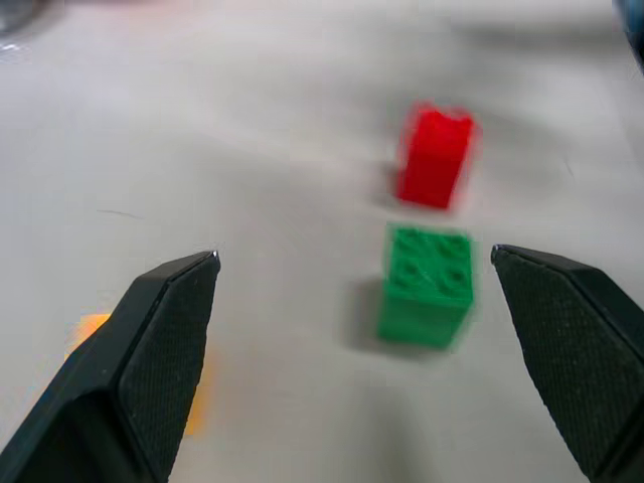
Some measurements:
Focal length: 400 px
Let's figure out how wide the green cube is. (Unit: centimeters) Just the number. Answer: 2.9
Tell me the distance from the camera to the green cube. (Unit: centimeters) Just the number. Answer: 12.9
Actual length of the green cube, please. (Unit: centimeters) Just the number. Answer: 4.2
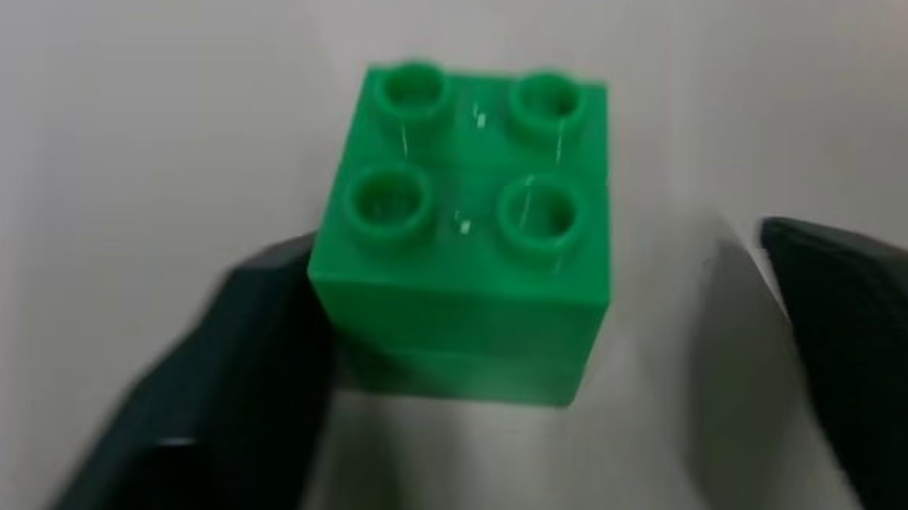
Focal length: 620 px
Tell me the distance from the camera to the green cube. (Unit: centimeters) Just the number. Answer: 6.7
